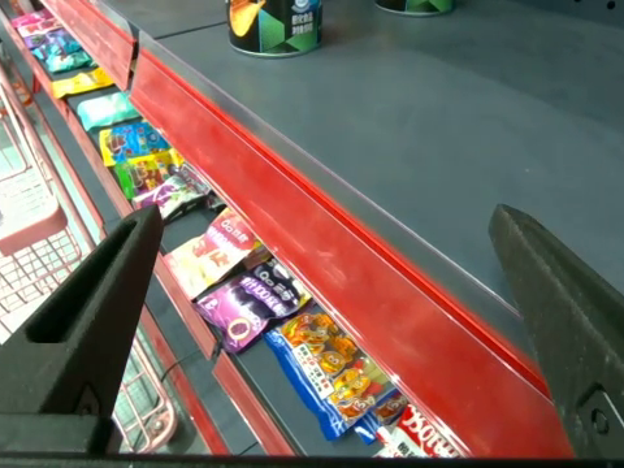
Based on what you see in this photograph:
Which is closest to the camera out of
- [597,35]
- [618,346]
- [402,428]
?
[618,346]

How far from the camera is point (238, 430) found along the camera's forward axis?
0.90m

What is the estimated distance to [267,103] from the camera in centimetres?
23.6

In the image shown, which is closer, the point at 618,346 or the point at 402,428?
the point at 618,346

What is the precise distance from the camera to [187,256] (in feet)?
2.28

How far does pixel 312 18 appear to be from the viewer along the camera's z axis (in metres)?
0.26

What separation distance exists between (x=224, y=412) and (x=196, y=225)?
1.441 ft

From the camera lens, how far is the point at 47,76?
46.87 inches

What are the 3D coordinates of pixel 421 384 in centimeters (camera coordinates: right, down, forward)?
(4.0, 5.5, 15.7)

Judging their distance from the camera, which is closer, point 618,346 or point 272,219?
point 618,346

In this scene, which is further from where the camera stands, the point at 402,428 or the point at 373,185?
the point at 402,428

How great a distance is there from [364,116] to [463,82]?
77mm

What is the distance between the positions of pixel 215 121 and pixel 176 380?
0.90 meters

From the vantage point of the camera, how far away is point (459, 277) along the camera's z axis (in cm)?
15.3

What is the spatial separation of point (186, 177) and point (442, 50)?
0.62 m

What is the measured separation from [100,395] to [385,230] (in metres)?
0.12

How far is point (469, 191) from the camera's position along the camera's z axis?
18.7 centimetres

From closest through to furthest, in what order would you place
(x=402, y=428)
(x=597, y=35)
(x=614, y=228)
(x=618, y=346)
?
1. (x=618, y=346)
2. (x=614, y=228)
3. (x=597, y=35)
4. (x=402, y=428)

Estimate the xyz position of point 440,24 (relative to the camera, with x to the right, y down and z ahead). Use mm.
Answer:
(99, -164, 338)

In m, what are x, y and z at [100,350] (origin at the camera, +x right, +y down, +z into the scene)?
(-0.043, 0.024, 0.085)

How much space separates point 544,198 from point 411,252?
0.07m

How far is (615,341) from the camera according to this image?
0.08 meters

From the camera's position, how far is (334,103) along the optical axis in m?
0.24
